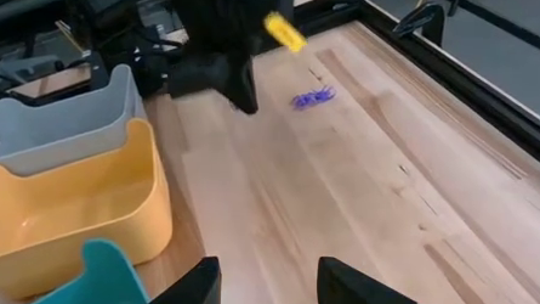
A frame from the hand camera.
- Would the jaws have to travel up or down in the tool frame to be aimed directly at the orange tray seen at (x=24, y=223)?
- down
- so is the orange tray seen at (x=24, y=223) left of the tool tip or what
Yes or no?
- yes
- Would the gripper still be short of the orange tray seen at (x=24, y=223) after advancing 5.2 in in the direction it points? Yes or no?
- yes
